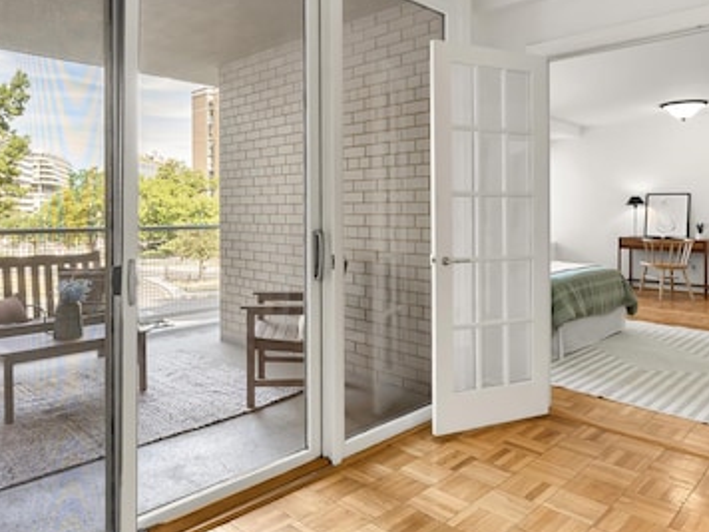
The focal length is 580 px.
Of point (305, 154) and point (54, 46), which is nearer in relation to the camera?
point (54, 46)

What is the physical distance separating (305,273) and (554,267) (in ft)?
11.4

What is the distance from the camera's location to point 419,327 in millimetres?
3167

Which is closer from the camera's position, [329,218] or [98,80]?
[98,80]

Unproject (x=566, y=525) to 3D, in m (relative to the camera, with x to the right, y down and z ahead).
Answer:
(0.77, 0.94, 2.25)

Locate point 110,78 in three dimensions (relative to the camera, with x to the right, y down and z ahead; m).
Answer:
(-0.81, -0.62, 1.82)

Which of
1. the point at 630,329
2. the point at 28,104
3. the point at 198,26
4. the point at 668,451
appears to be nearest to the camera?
the point at 28,104

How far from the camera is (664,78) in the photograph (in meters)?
5.85

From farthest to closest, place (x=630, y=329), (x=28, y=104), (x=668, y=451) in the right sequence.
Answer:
(x=630, y=329) → (x=668, y=451) → (x=28, y=104)

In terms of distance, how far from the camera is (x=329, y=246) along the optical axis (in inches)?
103

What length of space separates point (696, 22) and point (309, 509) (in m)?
2.80

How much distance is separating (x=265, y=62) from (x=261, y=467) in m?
1.80

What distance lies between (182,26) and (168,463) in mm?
1907

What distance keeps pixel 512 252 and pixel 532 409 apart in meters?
0.88

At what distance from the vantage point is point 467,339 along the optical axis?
310 centimetres

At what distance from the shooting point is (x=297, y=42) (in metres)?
2.56

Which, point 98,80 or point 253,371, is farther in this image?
point 253,371

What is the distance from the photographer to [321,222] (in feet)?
8.63

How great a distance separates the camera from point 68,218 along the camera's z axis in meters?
1.75

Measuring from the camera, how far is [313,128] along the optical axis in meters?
2.57

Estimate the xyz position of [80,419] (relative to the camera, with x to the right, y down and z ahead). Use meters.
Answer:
(-0.88, 0.48, 1.83)

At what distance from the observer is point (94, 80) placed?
1779mm

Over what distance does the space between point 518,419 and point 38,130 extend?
2.74 metres
